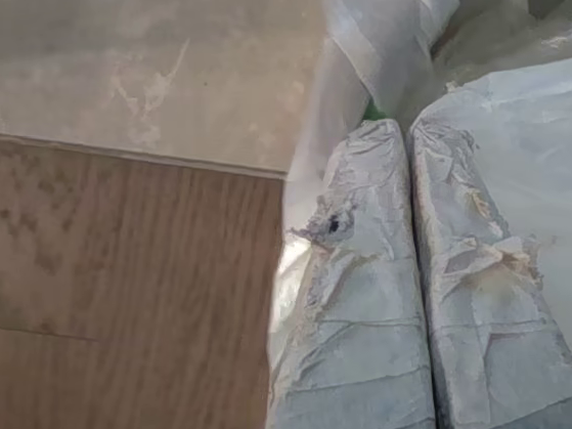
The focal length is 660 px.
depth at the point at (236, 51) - 461 mm
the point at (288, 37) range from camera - 457 mm
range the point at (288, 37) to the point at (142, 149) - 127 mm
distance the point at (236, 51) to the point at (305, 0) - 60 mm
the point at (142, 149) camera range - 464 mm
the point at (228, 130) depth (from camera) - 459 mm
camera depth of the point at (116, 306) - 463 mm
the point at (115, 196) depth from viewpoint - 466 mm
